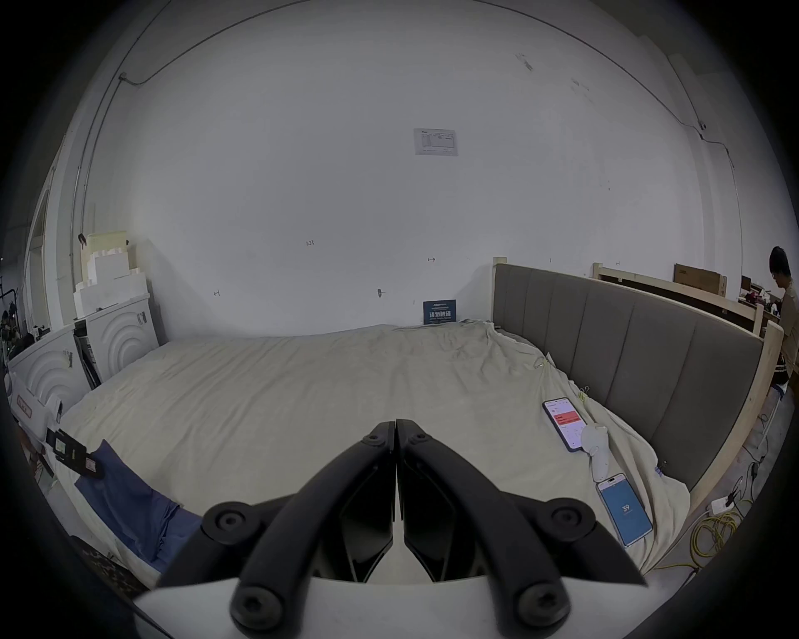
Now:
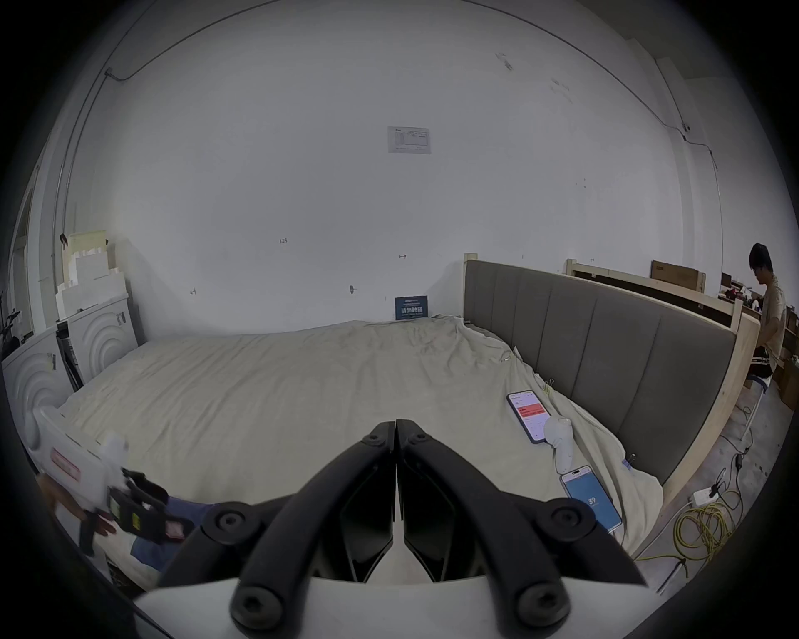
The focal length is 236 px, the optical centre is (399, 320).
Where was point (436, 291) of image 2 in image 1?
[465, 295]
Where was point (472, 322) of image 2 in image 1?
[502, 327]
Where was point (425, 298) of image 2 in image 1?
[453, 302]
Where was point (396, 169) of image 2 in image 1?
[423, 171]
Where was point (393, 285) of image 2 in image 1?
[421, 289]
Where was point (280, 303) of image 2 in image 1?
[306, 306]
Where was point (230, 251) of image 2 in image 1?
[255, 253]
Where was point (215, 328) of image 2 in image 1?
[239, 330]
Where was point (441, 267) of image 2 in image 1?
[469, 271]
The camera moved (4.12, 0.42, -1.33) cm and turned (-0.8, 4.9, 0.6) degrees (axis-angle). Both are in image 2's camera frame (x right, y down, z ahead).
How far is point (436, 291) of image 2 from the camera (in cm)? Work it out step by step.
Same point in image 1: (465, 295)
Lens distortion: small
Corrected for the turn = (465, 295) rotated by (0.8, -4.9, -0.6) degrees = (444, 292)
Parallax in x = 444 - 436 = 8 px, too small to triangulate
Depth ≈ 126.1 cm
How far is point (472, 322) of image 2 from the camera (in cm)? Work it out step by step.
Same point in image 1: (502, 327)
Lens distortion: small
Corrected for the turn = (502, 327) rotated by (0.8, -4.9, -0.6) degrees = (479, 323)
Parallax in x = 479 - 472 = 7 px, too small to triangulate
Depth ≈ 107.2 cm
